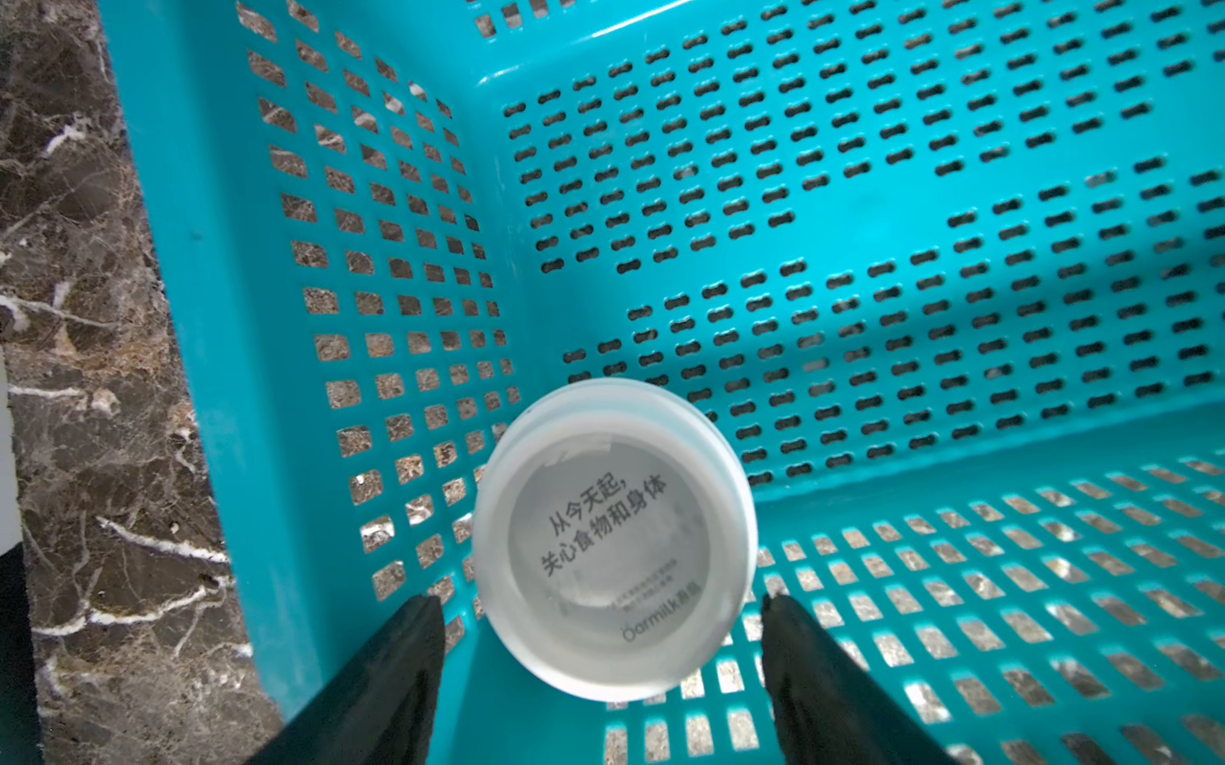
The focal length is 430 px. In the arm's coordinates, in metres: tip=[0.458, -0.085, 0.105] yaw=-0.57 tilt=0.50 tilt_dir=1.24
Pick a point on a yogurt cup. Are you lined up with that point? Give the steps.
Yogurt cup: pixel (614, 519)
Going straight down, the gripper lands at: (608, 585)
Offset right in the image ≈ 0.002 m
Offset up in the image ≈ 0.015 m
Image right, in the arm's axes = (cos(yaw), sin(yaw)) = (cos(-0.57), sin(-0.57)) = (0.842, -0.540)
Image up, in the arm's axes = (-sin(yaw), cos(yaw)) = (0.540, 0.842)
Move = offset right * image right + offset up * image up = 0.002 * (0.842, -0.540) + 0.015 * (0.540, 0.842) = (0.010, 0.012) m
New position = tip + move = (0.458, -0.085) + (0.010, 0.012) = (0.468, -0.073) m
Distance to move = sqrt(0.010^2 + 0.012^2) = 0.016 m
Lined up (within 0.02 m)? 0.016 < 0.02, so yes
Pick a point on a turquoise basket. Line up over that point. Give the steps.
Turquoise basket: pixel (874, 218)
Going straight down, the gripper lands at: (608, 585)
Offset right in the image ≈ 0.094 m
Offset up in the image ≈ 0.104 m
Image right, in the arm's axes = (cos(yaw), sin(yaw)) = (cos(-0.57), sin(-0.57)) = (0.842, -0.540)
Image up, in the arm's axes = (-sin(yaw), cos(yaw)) = (0.540, 0.842)
Move = offset right * image right + offset up * image up = 0.094 * (0.842, -0.540) + 0.104 * (0.540, 0.842) = (0.135, 0.037) m
New position = tip + move = (0.458, -0.085) + (0.135, 0.037) = (0.593, -0.048) m
Distance to move = sqrt(0.135^2 + 0.037^2) = 0.140 m
Lined up already (within 0.02 m)? 0.140 >= 0.02, so no
